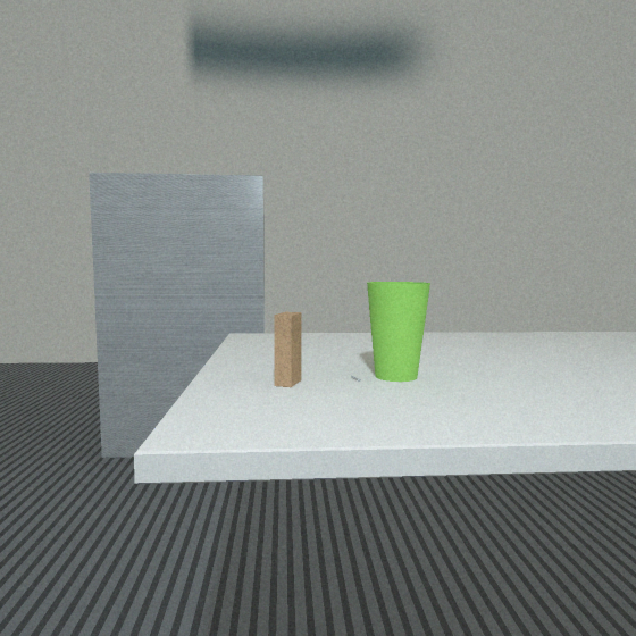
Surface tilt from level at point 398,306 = 84 deg
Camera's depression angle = 6 deg
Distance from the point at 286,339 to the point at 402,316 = 6.4 inches
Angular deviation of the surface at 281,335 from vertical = 0 deg
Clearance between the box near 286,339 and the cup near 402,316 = 4.0 inches
